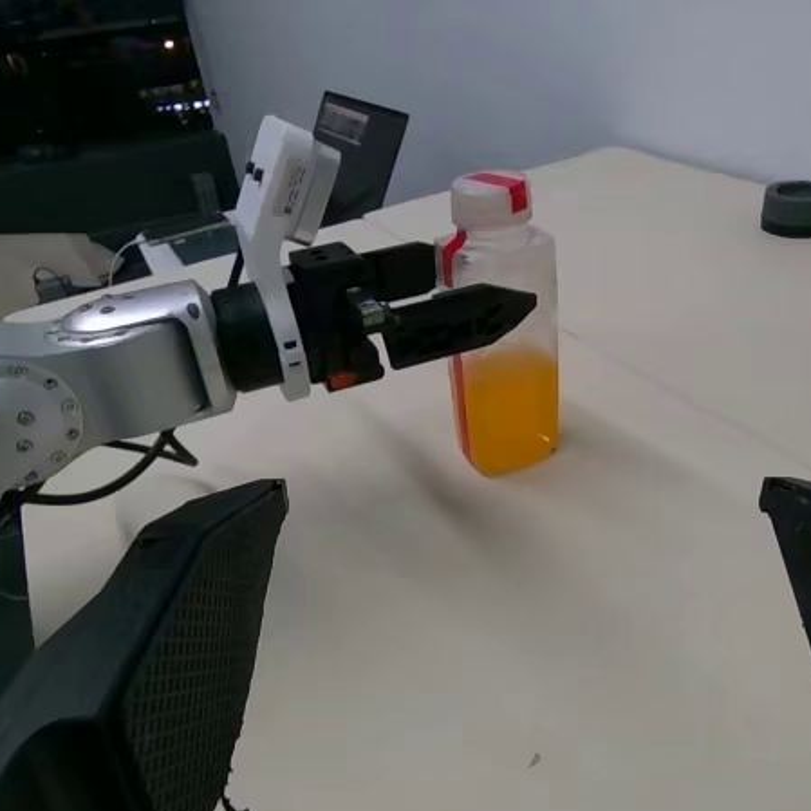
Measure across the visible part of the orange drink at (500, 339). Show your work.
Actual size ≈ 16.2 cm
Opposite edges: (491, 171), (508, 474)
Size in the image = √((508 − 491)² + (474 − 171)²) = 303 px
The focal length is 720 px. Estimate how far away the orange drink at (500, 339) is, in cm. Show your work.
Depth = focal length × actual size ÷ size in the image = 720 × 16.2 ÷ 303 = 38.5 cm
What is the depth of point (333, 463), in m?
0.424
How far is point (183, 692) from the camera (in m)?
0.066
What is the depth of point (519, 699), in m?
0.284
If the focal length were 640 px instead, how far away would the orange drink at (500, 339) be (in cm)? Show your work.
Depth = focal length × actual size ÷ size in the image = 640 × 16.2 ÷ 303 = 34.2 cm
